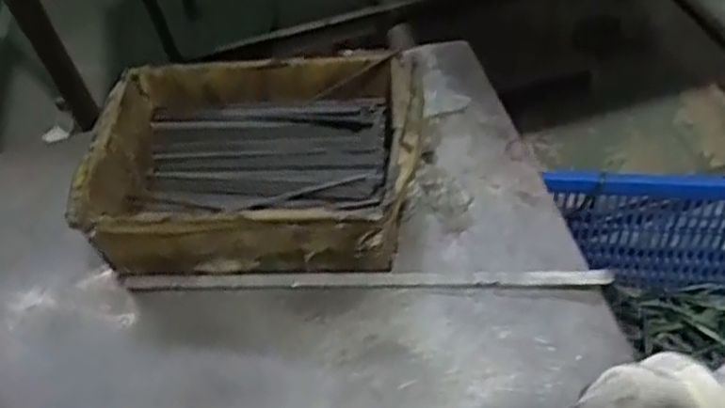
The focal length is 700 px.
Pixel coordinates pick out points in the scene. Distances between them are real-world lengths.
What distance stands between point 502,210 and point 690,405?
21.4cm

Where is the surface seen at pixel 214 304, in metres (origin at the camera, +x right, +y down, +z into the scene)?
(-0.109, 0.074, 0.514)

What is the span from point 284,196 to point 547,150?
1.013 m

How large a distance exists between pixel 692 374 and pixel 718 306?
33.75 inches

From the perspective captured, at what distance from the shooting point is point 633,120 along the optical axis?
1388 millimetres

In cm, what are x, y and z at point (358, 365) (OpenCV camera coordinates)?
(-0.3, 11.0, 47.5)

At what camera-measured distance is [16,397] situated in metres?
0.489

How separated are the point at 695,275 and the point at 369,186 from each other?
872 millimetres

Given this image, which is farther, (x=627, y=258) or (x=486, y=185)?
(x=627, y=258)

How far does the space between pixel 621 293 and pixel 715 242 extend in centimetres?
16.6

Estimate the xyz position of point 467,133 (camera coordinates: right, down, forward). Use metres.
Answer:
(0.090, -0.061, 0.597)

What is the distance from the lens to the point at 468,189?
0.554 meters

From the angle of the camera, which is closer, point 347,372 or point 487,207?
point 347,372

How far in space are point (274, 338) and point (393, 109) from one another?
0.202 meters

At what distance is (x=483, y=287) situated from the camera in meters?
0.505

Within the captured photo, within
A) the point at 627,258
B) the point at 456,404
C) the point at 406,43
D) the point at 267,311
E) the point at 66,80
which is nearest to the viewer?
the point at 456,404

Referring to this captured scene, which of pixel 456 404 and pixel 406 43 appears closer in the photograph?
pixel 456 404

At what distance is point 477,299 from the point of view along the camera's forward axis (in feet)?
1.640

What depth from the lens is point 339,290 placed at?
0.511 meters

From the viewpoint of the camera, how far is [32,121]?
5.209ft

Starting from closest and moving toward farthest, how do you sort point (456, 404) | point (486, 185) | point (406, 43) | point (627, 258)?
1. point (456, 404)
2. point (486, 185)
3. point (627, 258)
4. point (406, 43)

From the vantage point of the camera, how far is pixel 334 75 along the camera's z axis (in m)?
0.578

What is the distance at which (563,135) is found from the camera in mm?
1444
